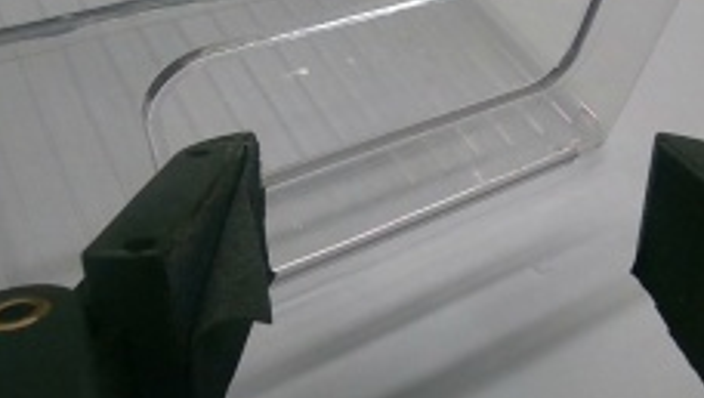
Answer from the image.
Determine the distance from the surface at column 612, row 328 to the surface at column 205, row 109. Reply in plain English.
That's roughly 4.6 in.
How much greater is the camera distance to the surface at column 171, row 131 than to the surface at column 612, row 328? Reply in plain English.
About 1.0 in.
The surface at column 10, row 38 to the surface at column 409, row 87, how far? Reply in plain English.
My estimate is 4.9 in.
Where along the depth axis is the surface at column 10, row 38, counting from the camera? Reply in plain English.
Around 3.2 in.
